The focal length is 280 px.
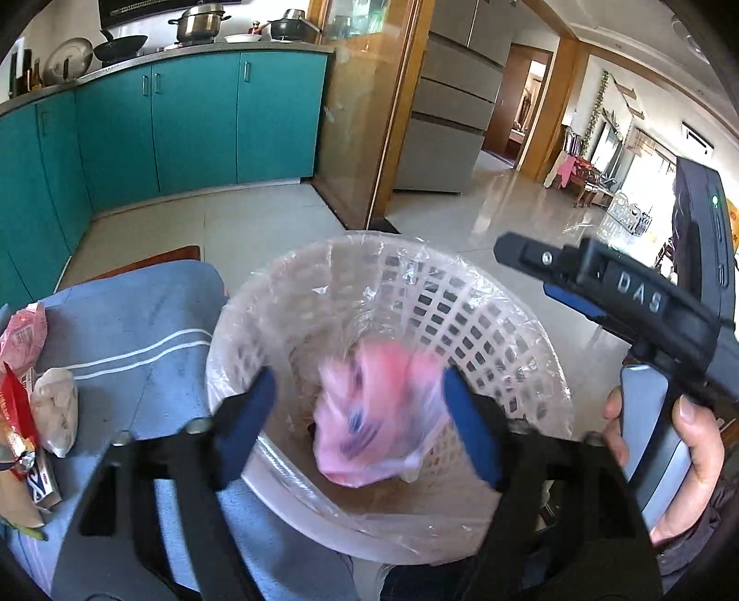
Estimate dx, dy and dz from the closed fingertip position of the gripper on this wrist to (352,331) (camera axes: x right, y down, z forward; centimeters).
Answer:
(-0.6, 0.2, 18.0)

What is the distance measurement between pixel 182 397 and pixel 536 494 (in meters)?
0.211

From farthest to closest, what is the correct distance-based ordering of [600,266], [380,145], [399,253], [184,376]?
[380,145], [399,253], [184,376], [600,266]

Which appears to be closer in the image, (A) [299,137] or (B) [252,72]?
(B) [252,72]

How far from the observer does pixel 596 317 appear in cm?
15.5

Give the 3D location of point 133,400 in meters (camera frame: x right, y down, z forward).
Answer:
(-0.175, 0.080, 0.158)

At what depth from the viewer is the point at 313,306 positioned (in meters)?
0.260

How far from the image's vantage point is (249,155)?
121.7 centimetres

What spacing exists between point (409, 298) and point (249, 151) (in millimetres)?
1297

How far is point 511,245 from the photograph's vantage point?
0.435 feet

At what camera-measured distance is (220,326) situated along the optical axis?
0.564ft

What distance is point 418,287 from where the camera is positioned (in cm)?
30.7

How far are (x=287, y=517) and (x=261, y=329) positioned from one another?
0.440 ft

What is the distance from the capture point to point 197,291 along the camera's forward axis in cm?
24.2

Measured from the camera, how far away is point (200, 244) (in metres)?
0.979

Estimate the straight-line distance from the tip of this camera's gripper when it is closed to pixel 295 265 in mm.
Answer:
131

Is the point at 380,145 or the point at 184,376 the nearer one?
the point at 184,376

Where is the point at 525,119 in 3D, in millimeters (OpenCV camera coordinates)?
(2883, -3055, 3508)

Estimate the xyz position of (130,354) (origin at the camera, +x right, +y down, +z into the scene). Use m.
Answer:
(-0.196, 0.050, 0.184)

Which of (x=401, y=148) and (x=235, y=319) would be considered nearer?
(x=235, y=319)

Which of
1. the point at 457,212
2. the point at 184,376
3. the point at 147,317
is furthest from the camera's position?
the point at 457,212

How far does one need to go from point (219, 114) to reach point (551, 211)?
9.497ft

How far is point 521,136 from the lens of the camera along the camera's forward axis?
3595 mm

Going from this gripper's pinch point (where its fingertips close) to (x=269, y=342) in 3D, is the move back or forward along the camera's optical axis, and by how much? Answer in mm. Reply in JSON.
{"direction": "forward", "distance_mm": 82}

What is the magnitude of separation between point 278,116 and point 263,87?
177mm

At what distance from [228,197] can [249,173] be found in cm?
16.7

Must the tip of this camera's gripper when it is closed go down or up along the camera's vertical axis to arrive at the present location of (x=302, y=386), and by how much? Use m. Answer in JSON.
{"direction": "down", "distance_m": 0.060}
